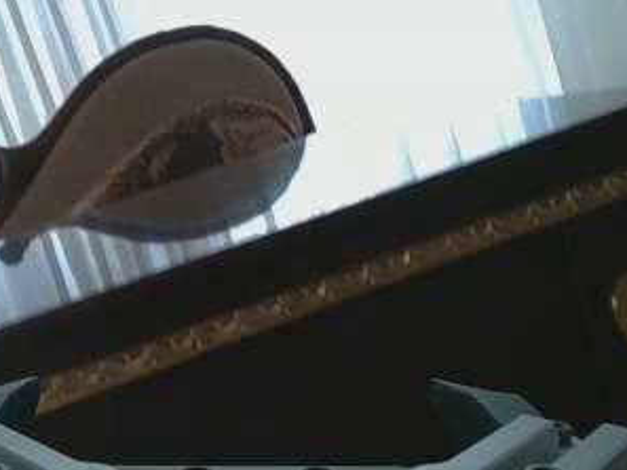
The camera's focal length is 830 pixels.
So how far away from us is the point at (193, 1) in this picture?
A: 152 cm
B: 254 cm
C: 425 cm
B: 254 cm
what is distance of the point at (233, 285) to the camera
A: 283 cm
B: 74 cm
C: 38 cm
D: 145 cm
C: 38 cm
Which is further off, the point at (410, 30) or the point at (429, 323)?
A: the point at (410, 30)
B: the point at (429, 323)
A: the point at (410, 30)
